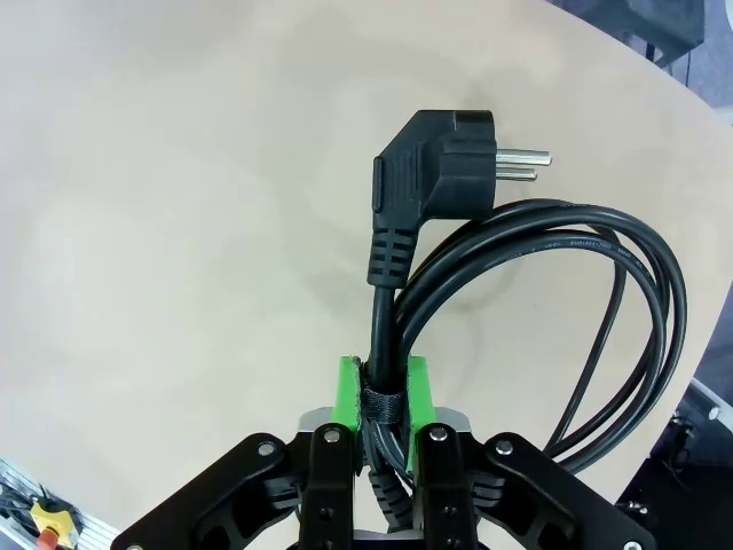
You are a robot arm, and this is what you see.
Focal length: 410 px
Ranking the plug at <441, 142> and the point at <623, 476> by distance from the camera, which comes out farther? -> The point at <623, 476>
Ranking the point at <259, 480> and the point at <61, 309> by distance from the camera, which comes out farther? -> The point at <61, 309>
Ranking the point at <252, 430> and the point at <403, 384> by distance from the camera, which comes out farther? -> The point at <252, 430>
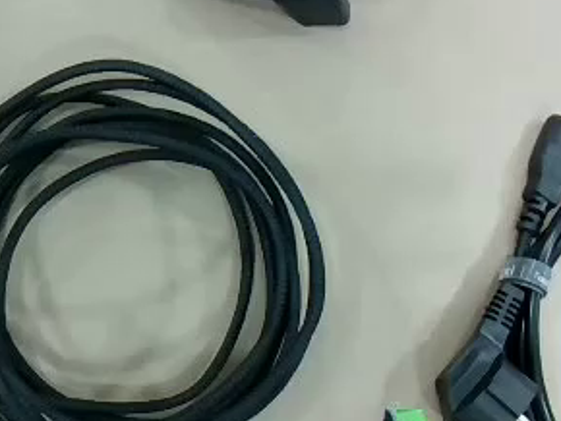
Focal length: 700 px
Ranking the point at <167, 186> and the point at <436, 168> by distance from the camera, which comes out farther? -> The point at <436, 168>
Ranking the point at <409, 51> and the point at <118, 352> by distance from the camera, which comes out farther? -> The point at <409, 51>
